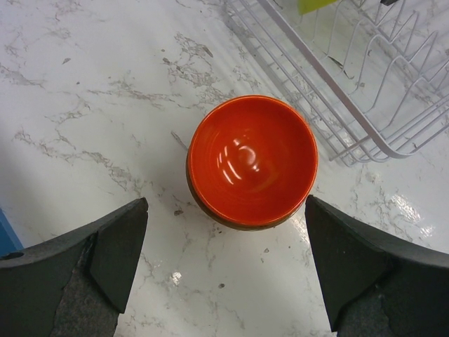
Which image half, left or right, should the arm drop a lid in so it is on the other side from the part of the dish rack at column 359, row 64?
A: right
B: left
=> B: left
Would the dish rack at column 359, row 64 be cut away before the middle if you cropped the photo bit by bit from its right side?
A: yes
B: no
=> A: yes
